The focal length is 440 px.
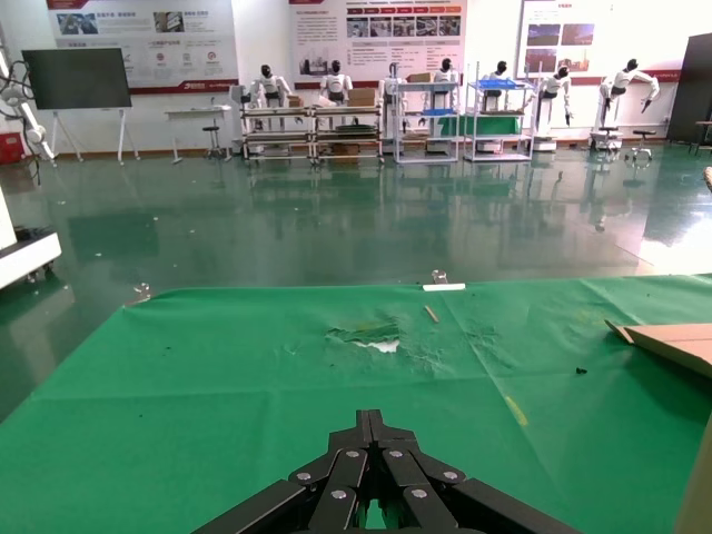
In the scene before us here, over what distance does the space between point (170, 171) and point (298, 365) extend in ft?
16.23

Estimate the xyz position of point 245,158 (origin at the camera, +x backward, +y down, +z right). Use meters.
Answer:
(-5.280, -1.287, -1.303)

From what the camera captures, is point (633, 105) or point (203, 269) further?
point (633, 105)

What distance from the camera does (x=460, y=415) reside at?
1.515ft

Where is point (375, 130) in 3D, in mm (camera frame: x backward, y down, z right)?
(-4981, -1530, 257)

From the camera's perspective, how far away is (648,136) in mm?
5603

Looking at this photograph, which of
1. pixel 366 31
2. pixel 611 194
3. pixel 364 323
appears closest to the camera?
pixel 364 323

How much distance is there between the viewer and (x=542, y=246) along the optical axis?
107.63 inches

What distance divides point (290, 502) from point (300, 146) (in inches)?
209.21

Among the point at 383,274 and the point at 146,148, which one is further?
the point at 146,148

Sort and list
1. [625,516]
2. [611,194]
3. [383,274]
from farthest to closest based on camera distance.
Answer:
1. [611,194]
2. [383,274]
3. [625,516]

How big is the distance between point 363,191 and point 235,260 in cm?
171.0

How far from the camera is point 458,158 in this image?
5.07m

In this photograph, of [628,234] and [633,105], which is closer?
[628,234]

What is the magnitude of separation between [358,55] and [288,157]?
1570 mm

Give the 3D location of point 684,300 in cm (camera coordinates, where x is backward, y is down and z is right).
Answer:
(-68.9, 5.8, 53.0)

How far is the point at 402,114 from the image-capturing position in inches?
194.60

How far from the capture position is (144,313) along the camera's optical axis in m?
0.69

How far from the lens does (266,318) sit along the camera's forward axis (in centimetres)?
66.8

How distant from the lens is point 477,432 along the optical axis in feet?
1.44

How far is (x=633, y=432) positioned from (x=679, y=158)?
19.182ft

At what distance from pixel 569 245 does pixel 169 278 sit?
2.41 meters

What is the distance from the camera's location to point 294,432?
0.44 meters
